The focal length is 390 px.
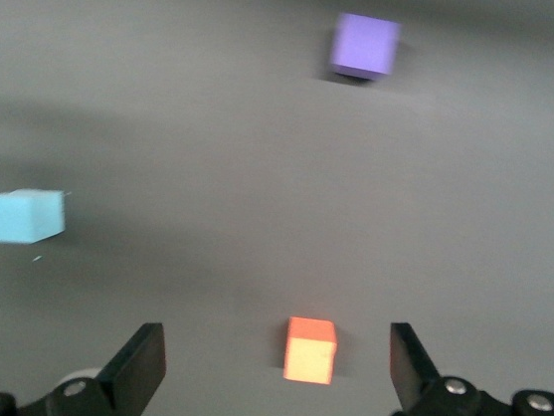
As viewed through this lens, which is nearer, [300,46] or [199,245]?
[300,46]

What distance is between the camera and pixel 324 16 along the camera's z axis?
50.6 centimetres

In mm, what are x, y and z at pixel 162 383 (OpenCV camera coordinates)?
(-179, 275, 614)

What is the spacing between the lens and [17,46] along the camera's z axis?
53.4 cm

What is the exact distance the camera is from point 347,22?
46.6cm

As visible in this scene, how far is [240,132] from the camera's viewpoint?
21.19 inches

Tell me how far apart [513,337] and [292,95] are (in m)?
0.49

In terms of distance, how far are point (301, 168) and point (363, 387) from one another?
1.167ft

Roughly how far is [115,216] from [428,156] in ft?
1.50

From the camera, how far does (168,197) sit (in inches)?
22.02

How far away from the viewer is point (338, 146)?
535 millimetres

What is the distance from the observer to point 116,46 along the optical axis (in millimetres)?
527

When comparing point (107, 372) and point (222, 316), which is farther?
point (222, 316)

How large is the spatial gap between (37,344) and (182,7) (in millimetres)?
546

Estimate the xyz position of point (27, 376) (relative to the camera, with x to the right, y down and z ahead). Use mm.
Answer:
(-390, 263, 620)

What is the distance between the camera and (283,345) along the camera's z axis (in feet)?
1.94

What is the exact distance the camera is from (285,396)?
60.8cm

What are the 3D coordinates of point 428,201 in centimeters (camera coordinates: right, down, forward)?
(21.7, -0.9, 54.2)

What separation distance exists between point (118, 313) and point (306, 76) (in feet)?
1.47

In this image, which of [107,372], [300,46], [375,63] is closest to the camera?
[107,372]

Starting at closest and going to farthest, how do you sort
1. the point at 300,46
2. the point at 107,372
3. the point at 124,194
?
the point at 107,372 < the point at 300,46 < the point at 124,194

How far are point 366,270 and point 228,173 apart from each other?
0.805 ft

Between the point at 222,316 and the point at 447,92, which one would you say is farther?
the point at 222,316
